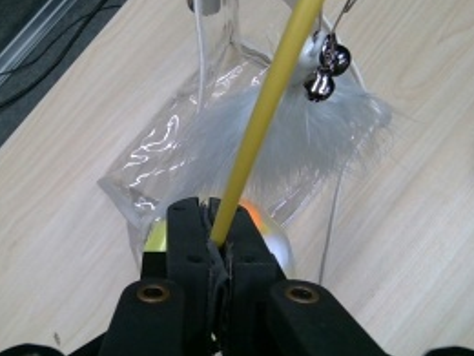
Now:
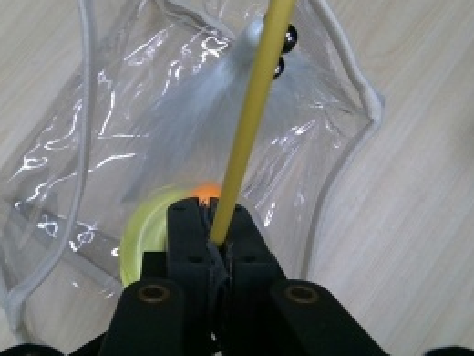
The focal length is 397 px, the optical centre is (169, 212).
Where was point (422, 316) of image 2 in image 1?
[443, 297]
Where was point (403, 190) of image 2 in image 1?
[429, 194]
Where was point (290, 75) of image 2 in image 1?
[336, 101]
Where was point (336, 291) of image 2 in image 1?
[368, 270]
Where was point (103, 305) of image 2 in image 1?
hidden
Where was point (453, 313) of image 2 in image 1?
[471, 296]
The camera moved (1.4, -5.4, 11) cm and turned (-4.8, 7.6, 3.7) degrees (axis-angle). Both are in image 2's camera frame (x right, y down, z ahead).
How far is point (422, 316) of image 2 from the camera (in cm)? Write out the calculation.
Same point in image 1: (443, 297)
Lens distortion: small
Without the rotation = (443, 297) rotated by (4.8, -7.6, -3.7) degrees = (372, 243)
Disparity in y = 243 - 316 = -73 px
Pixels from centre = 243 - 212 = 31 px
Depth = (focal length · move down - pixels from centre · move ahead) / disparity = (397 · (-5.4) - 31 · 11) / (-73) = (-2143.8 - 341) / (-73) = -2484.8 / (-73) = 34.0 cm
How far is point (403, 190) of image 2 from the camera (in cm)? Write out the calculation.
Same point in image 1: (429, 194)
Lens distortion: small
Without the rotation = (429, 194) rotated by (4.8, -7.6, -3.7) degrees = (359, 149)
Disparity in x = 359 - 403 = -44 px
Pixels from centre = 359 - 169 = 190 px
Depth = (focal length · move right - pixels from centre · move ahead) / disparity = (397 · 1.4 - 190 · 11) / (-44) = (555.8 - 2090) / (-44) = -1534.2 / (-44) = 34.9 cm
